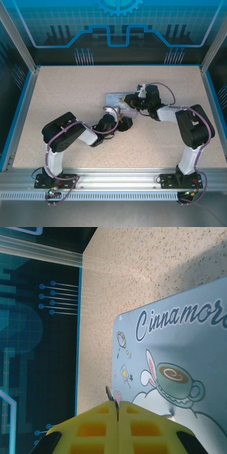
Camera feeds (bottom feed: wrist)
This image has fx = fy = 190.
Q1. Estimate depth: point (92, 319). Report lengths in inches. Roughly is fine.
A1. Roughly 21 in

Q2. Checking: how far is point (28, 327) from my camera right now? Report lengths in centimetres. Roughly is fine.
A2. Roughly 66 cm

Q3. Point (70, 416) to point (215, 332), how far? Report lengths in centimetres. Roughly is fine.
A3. Roughly 73 cm

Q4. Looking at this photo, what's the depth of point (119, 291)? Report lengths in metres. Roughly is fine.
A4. Roughly 0.36 m

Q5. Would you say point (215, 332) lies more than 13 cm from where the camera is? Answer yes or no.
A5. No

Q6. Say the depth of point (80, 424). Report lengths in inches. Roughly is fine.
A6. Roughly 3 in

